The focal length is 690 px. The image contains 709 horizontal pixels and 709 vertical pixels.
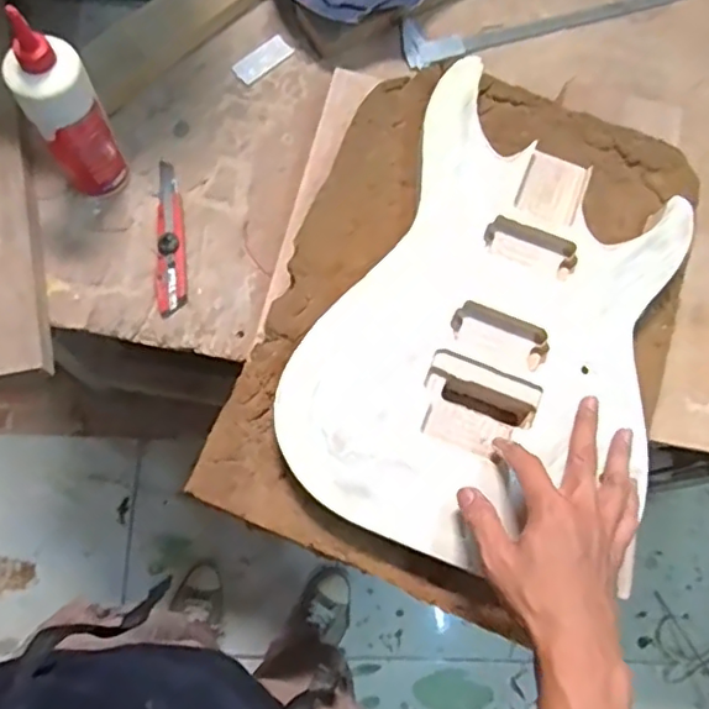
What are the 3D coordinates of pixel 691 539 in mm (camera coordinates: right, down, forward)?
(664, 364, 1374)

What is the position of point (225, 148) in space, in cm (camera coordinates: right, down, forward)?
(-14.8, -23.5, 78.9)

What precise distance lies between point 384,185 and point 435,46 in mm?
281

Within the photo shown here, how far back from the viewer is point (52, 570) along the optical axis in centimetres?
131.3

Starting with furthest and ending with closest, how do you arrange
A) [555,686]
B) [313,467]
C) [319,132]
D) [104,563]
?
[104,563] → [319,132] → [313,467] → [555,686]

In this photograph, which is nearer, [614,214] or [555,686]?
[555,686]

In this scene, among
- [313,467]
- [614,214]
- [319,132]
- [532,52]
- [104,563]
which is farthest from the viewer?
[104,563]

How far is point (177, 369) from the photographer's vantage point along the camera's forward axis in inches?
45.65

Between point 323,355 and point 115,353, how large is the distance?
2.272ft

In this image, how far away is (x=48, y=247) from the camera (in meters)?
0.75

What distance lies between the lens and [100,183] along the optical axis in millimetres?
734

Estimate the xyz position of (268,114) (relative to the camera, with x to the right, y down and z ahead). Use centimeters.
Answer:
(-10.0, -28.0, 80.1)

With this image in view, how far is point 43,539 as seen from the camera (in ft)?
4.33

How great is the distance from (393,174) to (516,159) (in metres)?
0.12

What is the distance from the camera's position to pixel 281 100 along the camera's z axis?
0.81 meters

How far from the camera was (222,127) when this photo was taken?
798mm

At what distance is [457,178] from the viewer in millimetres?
617

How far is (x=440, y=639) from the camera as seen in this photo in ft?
4.26

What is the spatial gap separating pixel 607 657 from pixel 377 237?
1.281 ft

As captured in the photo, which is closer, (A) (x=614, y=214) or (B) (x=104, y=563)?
(A) (x=614, y=214)

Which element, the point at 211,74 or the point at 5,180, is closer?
the point at 5,180

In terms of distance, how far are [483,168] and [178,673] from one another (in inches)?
18.56

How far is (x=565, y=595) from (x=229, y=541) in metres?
0.97
